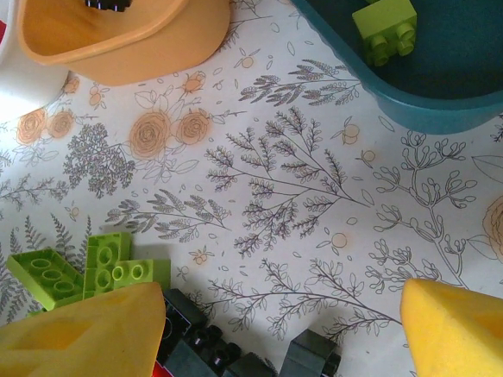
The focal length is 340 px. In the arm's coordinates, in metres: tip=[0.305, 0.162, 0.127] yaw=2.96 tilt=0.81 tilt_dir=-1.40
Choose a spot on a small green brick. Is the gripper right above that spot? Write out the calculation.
Small green brick: pixel (53, 281)
Where the gripper would land: (348, 286)
Offset right in the picture: about -0.210 m
Offset up in the picture: about 0.003 m
Picture right, in the arm's axes = (cos(yaw), sin(yaw)) = (cos(2.96), sin(2.96)) = (-0.984, 0.181)
Picture up, in the arm's axes = (-sin(yaw), cos(yaw)) = (-0.181, -0.984)
Move = offset right * picture right + offset up * picture up = -0.210 * (-0.984, 0.181) + 0.003 * (-0.181, -0.984) = (0.206, -0.041) m
Target = tip + move = (0.305, 0.162) + (0.206, -0.041) = (0.511, 0.121) m
Distance to move = sqrt(0.206^2 + (-0.041)^2) = 0.210 m
Lined up (within 0.02 m)? 0.210 >= 0.02, so no
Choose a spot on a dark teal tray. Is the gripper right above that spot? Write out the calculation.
Dark teal tray: pixel (481, 55)
Where the gripper would land: (348, 286)
Offset right in the picture: about 0.089 m
Offset up in the picture: about 0.128 m
Picture right, in the arm's axes = (cos(yaw), sin(yaw)) = (cos(2.96), sin(2.96)) = (-0.984, 0.181)
Picture up, in the arm's axes = (-sin(yaw), cos(yaw)) = (-0.181, -0.984)
Move = offset right * picture right + offset up * picture up = 0.089 * (-0.984, 0.181) + 0.128 * (-0.181, -0.984) = (-0.111, -0.110) m
Target = tip + move = (0.305, 0.162) + (-0.111, -0.110) = (0.194, 0.052) m
Distance to move = sqrt((-0.111)^2 + (-0.110)^2) = 0.156 m
Lined up (within 0.02 m)? 0.156 >= 0.02, so no
